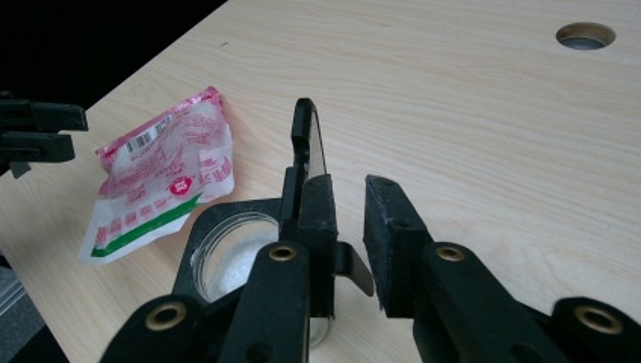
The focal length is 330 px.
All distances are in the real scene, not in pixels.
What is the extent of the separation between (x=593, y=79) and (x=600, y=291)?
8.00 inches

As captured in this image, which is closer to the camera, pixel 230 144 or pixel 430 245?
pixel 430 245

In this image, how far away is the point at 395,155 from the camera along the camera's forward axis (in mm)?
301

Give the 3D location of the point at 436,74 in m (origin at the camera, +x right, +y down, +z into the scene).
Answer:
(0.126, -0.115, 0.351)

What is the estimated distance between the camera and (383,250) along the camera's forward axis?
8.3 centimetres

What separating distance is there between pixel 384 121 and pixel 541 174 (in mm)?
142

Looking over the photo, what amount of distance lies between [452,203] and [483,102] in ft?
0.394

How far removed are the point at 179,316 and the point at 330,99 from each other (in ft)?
1.101

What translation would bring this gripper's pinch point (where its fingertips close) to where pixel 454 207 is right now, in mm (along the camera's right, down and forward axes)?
(97, 12, 145)

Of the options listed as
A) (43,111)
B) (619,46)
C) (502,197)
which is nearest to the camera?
(502,197)

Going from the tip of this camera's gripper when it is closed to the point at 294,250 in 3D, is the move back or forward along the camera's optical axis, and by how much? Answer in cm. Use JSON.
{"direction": "back", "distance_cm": 3.9}

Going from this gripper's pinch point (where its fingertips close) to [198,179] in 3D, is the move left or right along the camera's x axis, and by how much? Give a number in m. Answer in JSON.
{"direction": "left", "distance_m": 0.109}

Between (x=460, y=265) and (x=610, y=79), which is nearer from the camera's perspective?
(x=460, y=265)

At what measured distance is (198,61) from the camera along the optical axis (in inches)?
19.28

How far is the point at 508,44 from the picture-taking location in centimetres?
35.2

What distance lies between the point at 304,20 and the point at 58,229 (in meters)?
0.414

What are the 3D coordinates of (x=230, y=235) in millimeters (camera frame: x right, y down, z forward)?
(-56, 34, 209)

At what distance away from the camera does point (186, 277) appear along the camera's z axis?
7.23 inches

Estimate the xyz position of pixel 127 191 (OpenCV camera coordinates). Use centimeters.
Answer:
(-18.2, 0.8, 31.1)

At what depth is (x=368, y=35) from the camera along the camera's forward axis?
42.4 centimetres

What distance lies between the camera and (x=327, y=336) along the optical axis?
0.735 feet

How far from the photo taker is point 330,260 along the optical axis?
78mm

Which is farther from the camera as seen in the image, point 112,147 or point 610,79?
point 112,147

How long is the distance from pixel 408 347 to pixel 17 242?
0.415 meters

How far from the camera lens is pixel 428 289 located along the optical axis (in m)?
0.067

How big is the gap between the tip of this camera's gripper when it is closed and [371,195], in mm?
15

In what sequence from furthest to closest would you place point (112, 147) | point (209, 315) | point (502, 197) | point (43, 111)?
point (112, 147) > point (43, 111) > point (502, 197) > point (209, 315)
